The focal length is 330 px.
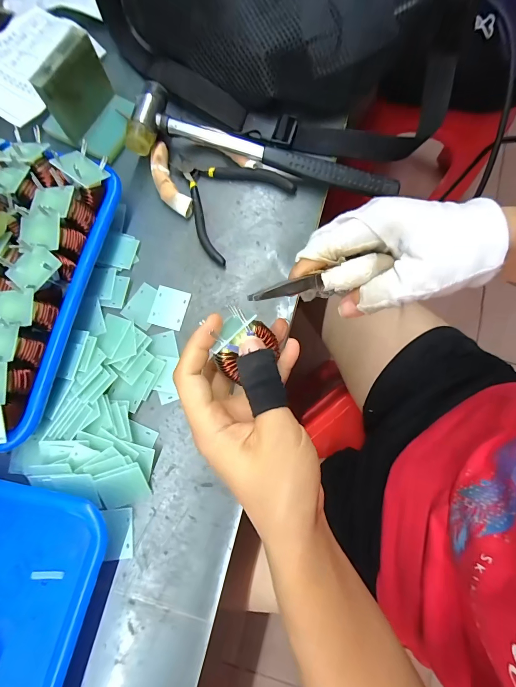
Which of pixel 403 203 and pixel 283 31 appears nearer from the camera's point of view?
pixel 403 203

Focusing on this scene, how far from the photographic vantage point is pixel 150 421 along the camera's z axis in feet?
0.870

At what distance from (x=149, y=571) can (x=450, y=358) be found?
436 millimetres

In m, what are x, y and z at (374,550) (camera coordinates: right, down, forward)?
(0.122, 0.217, 0.342)

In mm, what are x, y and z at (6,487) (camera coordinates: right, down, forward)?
(-175, 101, 228)

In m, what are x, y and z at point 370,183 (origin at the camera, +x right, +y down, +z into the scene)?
(0.101, -0.143, 0.292)

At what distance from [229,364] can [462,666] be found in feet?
0.985

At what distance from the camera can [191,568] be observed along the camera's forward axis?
0.794ft

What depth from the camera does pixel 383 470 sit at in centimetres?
39.1

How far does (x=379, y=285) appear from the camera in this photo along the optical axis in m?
0.206

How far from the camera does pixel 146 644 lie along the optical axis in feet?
0.761

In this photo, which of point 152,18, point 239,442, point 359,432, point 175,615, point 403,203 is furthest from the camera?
point 359,432

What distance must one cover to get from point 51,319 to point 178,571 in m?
0.215

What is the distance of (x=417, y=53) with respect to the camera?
28.2 cm

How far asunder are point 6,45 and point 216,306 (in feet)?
1.164

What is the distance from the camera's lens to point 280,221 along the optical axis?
304mm

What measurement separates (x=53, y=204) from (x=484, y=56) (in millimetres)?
678

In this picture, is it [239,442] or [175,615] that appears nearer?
[239,442]

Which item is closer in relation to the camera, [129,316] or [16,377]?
[16,377]

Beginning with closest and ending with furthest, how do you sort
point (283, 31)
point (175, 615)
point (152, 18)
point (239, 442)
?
point (239, 442) < point (175, 615) < point (283, 31) < point (152, 18)

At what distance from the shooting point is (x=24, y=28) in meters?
0.338

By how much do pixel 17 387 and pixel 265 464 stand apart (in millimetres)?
191

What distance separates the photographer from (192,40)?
29.8 cm
